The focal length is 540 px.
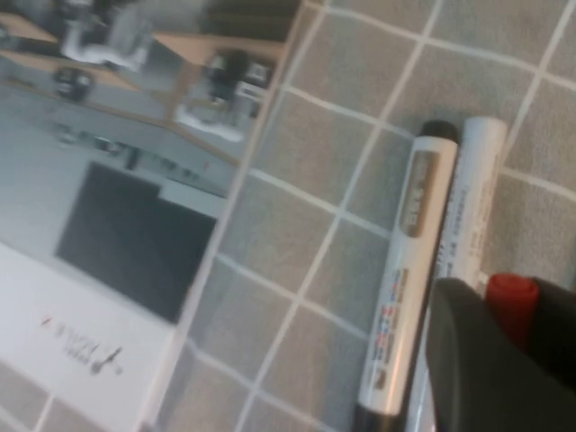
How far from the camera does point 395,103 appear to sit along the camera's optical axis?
0.216 m

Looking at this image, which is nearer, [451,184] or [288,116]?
[451,184]

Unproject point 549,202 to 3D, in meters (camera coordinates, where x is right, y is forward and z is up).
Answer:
(0.094, 0.193, 0.007)

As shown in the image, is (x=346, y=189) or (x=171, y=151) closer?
(x=346, y=189)

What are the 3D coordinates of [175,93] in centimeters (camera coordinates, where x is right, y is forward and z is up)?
(-4.9, 25.2, 6.0)

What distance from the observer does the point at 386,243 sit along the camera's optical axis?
0.208 metres

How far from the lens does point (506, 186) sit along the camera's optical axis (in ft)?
0.649

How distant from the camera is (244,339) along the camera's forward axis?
0.733 ft

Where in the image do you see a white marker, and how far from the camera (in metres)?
[409,270], 0.192 metres

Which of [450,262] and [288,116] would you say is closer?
[450,262]

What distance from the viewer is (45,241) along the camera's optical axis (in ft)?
0.876

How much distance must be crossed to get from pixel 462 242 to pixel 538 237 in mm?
28

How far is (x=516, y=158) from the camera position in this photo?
0.652 feet

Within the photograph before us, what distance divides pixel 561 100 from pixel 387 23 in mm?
73

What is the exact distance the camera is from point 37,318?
26.3cm

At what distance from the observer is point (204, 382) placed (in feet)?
0.746

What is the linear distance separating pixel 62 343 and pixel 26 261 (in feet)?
0.152

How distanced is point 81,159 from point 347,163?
0.133 metres
